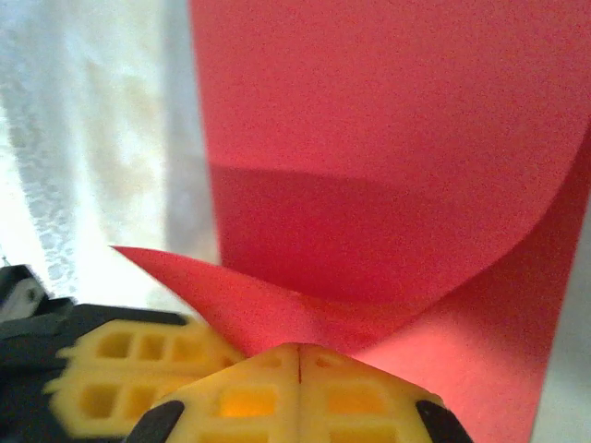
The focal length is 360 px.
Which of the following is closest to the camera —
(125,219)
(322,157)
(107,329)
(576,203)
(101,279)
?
(576,203)

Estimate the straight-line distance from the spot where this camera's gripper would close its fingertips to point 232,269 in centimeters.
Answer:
4.6

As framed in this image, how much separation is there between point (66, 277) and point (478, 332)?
33.4 centimetres

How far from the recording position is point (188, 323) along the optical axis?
133mm

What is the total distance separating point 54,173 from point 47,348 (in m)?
0.178

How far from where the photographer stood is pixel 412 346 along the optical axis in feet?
0.275

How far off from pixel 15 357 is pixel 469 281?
12.6 cm

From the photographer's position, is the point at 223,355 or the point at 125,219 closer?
the point at 223,355

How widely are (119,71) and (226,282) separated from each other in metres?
0.095

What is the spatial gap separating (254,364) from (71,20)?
17.2cm

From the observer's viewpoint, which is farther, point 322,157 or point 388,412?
point 322,157

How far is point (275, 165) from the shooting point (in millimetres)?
98

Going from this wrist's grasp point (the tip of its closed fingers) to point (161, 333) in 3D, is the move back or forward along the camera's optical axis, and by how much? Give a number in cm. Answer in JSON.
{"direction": "forward", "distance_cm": 3.3}

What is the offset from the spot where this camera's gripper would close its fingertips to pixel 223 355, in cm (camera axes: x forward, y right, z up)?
(3.2, -2.6, -1.0)

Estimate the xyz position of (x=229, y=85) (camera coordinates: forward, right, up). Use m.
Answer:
(0.102, -0.019, 0.039)

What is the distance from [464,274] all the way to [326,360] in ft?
0.114

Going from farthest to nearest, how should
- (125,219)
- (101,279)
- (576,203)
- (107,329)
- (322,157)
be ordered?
1. (101,279)
2. (125,219)
3. (107,329)
4. (322,157)
5. (576,203)

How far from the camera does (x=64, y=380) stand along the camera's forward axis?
105 millimetres

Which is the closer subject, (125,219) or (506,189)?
(506,189)

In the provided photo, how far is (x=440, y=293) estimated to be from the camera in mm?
75

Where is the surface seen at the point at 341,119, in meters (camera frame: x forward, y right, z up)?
(0.080, 0.010, 0.023)

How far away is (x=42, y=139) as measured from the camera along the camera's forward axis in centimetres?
24.2

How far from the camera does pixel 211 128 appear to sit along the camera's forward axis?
0.113 metres

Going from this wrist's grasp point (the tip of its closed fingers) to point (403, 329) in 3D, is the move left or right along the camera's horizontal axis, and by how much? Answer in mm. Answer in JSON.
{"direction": "right", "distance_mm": 24}

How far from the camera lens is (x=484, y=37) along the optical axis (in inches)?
2.27

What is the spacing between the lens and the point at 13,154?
31.8 centimetres

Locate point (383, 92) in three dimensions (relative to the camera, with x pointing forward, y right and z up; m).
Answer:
(0.072, 0.017, 0.026)
